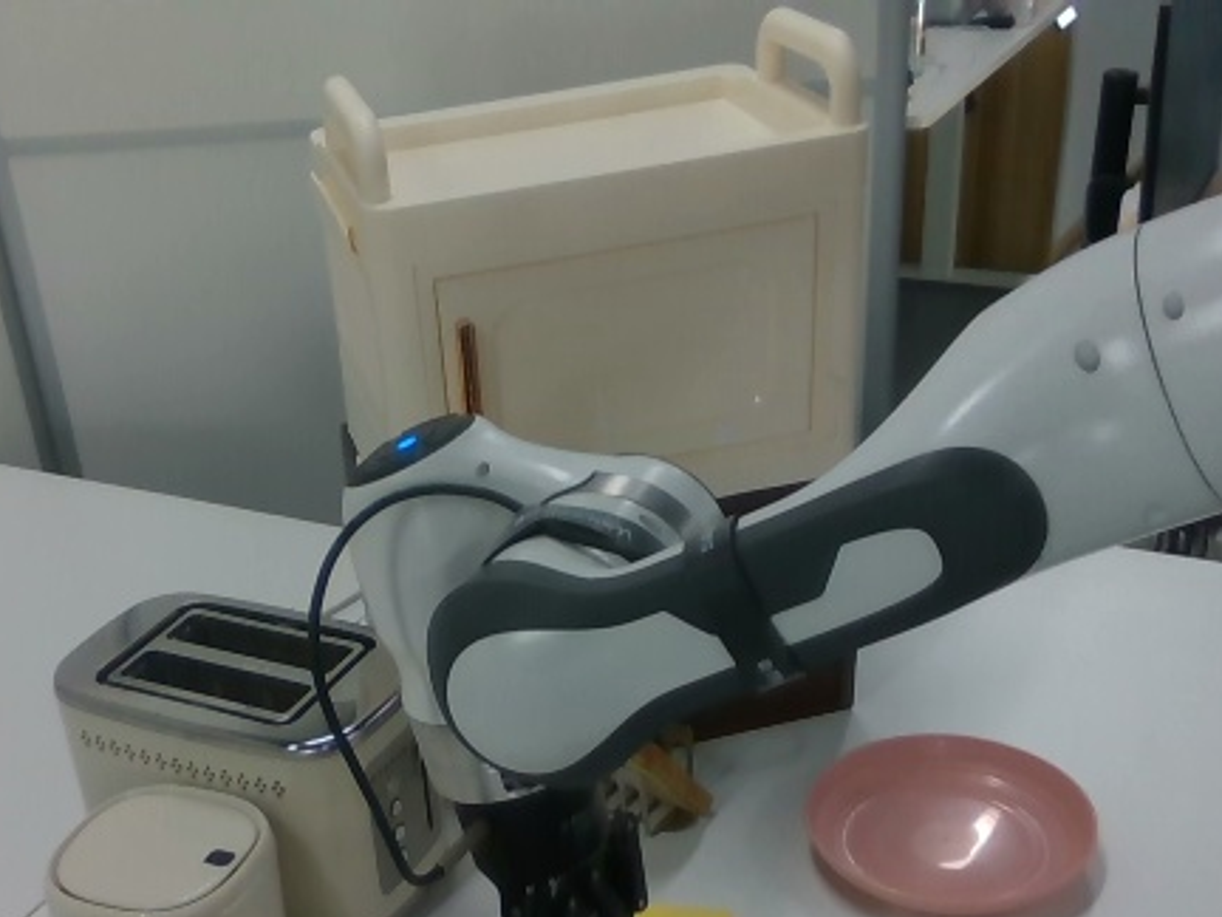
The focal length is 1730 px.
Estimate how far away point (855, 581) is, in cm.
63.0
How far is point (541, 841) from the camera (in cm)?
85.7
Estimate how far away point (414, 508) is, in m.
0.774
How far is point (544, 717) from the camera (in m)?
0.687
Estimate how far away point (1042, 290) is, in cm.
63.1
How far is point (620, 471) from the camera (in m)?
0.768
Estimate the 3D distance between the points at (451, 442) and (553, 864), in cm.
22.3
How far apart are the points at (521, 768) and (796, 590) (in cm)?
14.0
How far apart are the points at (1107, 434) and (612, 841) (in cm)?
41.2
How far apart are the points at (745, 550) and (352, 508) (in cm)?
21.9
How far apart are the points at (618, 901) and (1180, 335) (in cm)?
44.7
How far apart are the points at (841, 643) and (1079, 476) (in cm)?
10.3
